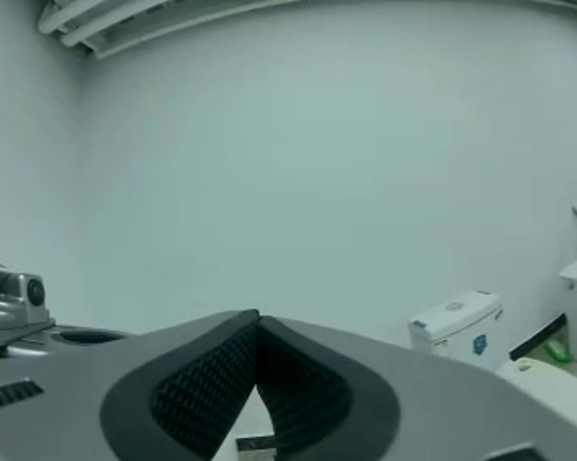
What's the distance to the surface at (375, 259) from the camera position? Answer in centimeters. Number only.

114.5

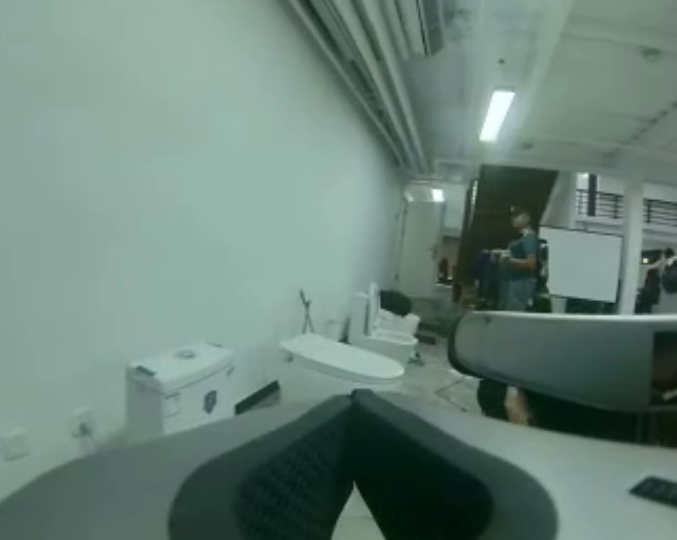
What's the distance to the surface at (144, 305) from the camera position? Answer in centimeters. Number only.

109.7

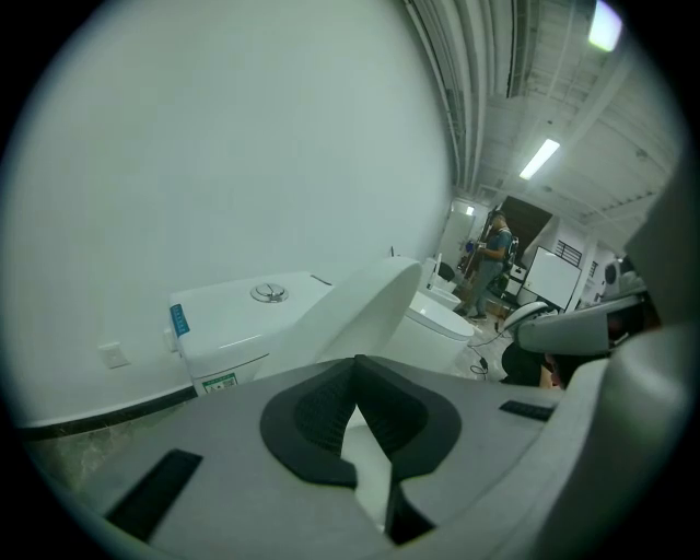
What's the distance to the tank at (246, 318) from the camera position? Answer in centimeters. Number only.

20.7

